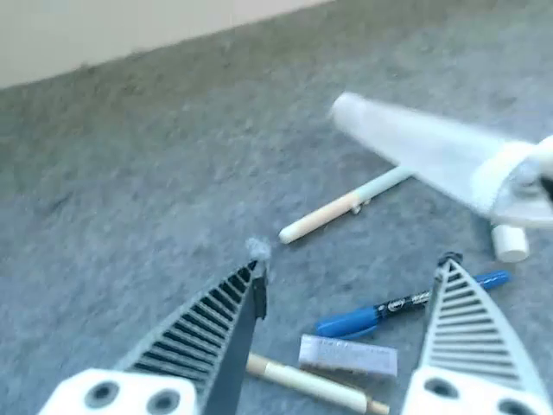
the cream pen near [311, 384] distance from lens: 24 centimeters
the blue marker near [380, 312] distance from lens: 26 centimeters
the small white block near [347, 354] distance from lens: 24 centimeters
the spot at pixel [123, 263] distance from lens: 30 centimeters
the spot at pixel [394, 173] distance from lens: 34 centimeters
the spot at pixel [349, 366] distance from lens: 24 centimeters
